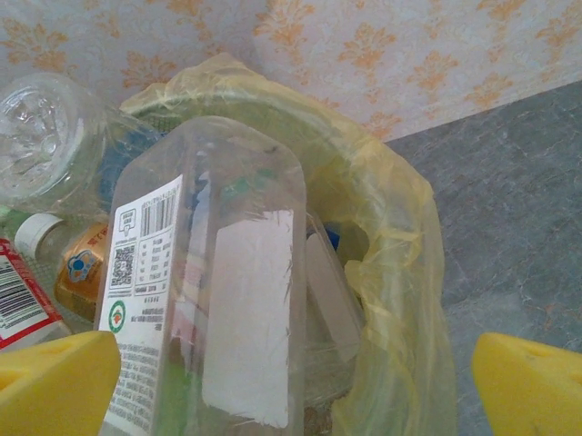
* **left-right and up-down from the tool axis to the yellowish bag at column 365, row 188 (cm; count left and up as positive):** [-3, 2]
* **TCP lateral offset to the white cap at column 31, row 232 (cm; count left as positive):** 17
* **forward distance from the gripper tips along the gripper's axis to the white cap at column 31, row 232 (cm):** 13
